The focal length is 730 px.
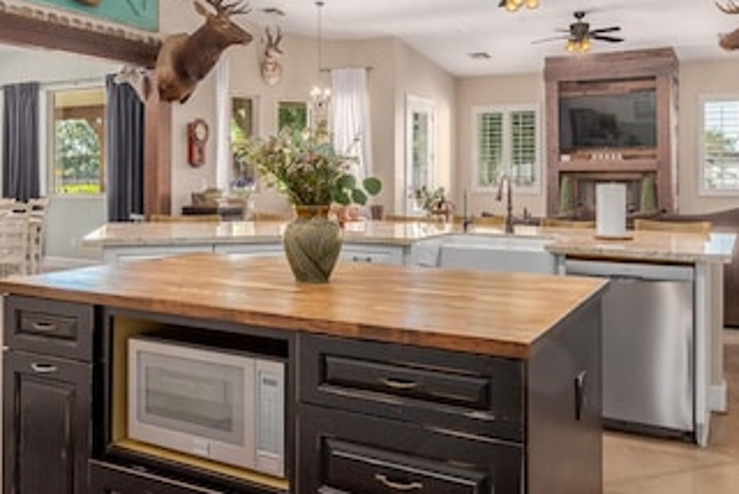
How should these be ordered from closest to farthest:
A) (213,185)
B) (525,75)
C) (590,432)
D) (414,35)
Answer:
(590,432)
(213,185)
(414,35)
(525,75)

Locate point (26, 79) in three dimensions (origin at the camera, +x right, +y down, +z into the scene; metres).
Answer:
(-4.38, -2.16, 9.25)

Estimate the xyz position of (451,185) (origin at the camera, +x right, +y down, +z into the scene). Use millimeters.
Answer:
(1400, -1066, 12305)

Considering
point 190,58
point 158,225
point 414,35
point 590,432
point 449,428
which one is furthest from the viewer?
point 414,35

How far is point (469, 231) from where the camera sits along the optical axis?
433cm

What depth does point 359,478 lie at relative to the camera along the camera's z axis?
5.96 ft

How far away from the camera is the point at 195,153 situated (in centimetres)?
806

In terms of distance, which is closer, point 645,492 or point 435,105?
point 645,492

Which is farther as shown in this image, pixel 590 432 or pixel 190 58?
pixel 190 58

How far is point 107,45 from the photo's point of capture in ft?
22.2

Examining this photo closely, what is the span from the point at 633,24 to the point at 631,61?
1584 mm

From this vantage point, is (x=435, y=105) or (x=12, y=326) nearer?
(x=12, y=326)

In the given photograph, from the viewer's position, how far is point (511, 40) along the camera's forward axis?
9936mm

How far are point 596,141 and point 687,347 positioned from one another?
8.03 m

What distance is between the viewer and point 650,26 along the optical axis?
890 cm

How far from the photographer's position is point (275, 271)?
8.93 ft

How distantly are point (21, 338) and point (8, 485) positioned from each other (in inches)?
19.5

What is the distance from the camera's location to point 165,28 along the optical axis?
7393 millimetres

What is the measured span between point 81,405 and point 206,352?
48 cm

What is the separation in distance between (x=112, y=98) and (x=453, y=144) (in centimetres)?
603

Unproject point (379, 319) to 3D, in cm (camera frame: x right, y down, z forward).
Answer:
(3, 17, 181)

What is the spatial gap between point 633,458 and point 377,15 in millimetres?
6689

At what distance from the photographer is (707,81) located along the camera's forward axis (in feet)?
34.5
